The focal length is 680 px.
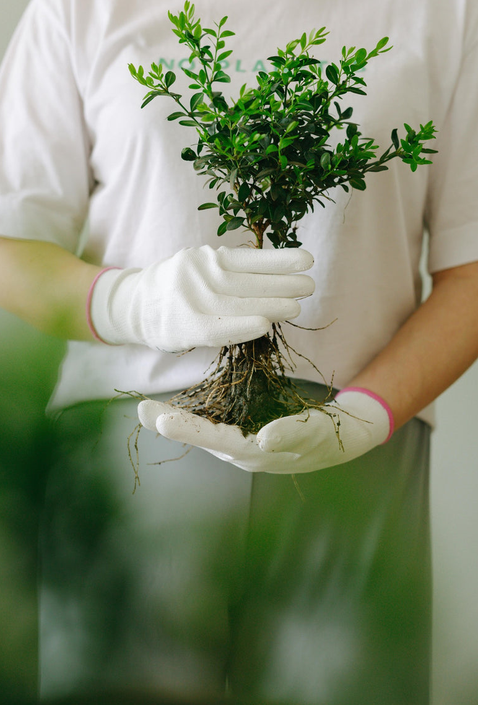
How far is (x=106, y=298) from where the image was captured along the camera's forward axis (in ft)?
2.90

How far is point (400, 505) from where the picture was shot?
100 centimetres

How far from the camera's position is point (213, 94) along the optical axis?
2.20ft

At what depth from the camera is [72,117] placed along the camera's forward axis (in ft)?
3.29

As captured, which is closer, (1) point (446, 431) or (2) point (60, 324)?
(2) point (60, 324)

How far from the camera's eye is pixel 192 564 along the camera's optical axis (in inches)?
11.5

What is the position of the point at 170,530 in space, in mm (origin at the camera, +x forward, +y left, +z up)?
(318, 32, -83)

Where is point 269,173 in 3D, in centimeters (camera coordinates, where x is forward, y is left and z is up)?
(66, -3, 17)

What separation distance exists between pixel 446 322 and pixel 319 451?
12.7 inches

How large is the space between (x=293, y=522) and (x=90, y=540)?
9 cm

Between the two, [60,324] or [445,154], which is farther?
[445,154]

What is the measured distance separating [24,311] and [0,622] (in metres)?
0.15

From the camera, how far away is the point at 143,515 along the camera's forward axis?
27 cm

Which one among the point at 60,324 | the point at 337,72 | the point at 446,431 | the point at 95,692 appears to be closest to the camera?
the point at 60,324

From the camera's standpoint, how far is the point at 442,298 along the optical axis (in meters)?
1.03

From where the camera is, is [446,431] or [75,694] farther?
[446,431]

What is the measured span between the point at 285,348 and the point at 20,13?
1.07 m

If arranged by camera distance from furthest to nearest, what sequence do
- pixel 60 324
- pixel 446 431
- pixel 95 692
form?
pixel 446 431 > pixel 95 692 > pixel 60 324

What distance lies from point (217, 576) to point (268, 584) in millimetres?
28

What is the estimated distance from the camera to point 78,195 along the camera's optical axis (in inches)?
40.9

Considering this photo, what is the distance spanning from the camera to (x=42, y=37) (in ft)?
3.30

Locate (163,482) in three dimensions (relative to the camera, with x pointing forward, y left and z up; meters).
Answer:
(0.69, 0.08, -0.13)

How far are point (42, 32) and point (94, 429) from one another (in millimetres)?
941
